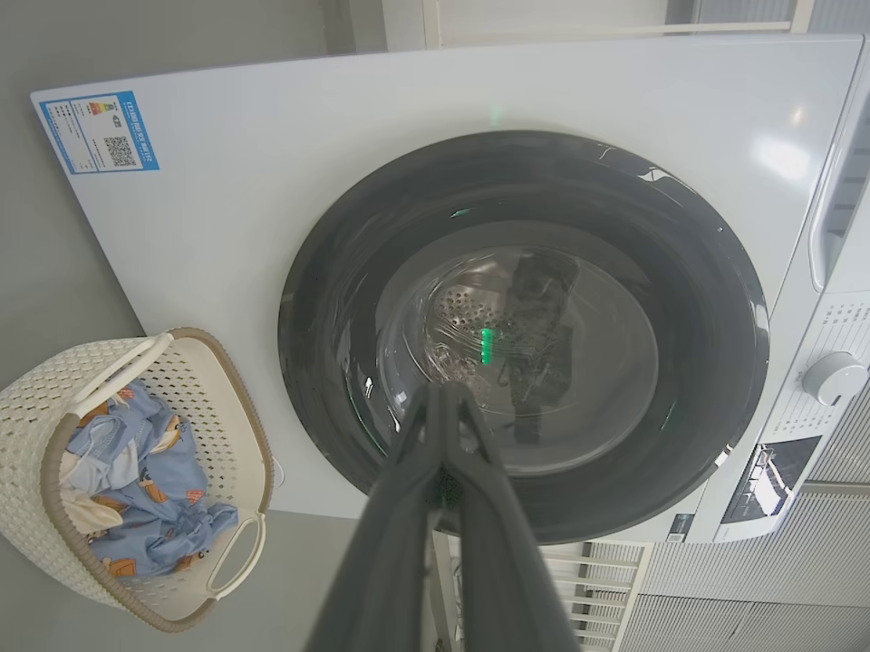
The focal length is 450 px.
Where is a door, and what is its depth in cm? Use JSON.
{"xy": [690, 298], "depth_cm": 37.9}
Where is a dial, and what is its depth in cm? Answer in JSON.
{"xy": [834, 378], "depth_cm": 41.4}
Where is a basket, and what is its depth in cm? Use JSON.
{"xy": [11, 407], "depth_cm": 34.5}
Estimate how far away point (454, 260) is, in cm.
42.2
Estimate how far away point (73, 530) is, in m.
0.314
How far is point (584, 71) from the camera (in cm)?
31.9
